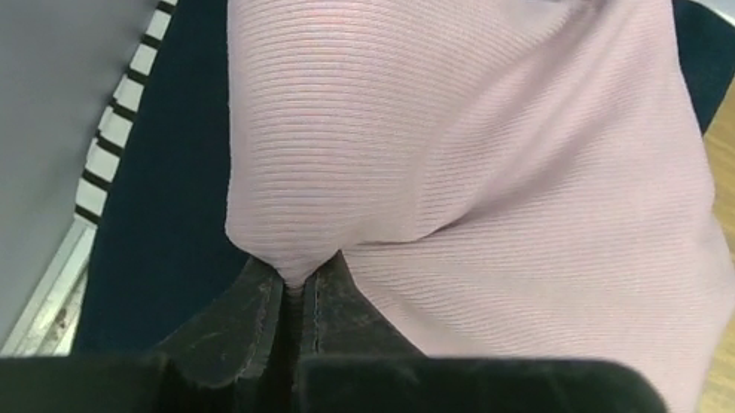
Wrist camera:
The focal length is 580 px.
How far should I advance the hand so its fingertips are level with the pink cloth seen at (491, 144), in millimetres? 33
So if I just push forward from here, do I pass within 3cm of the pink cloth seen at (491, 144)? no
